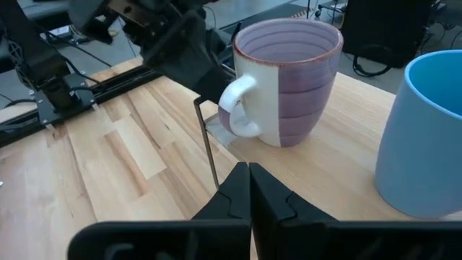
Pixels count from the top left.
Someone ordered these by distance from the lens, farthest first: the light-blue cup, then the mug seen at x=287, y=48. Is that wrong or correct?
wrong
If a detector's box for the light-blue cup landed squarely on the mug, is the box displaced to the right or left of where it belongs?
left
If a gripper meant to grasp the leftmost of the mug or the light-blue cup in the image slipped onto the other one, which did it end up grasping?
the light-blue cup
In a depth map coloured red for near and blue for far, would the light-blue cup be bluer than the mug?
no
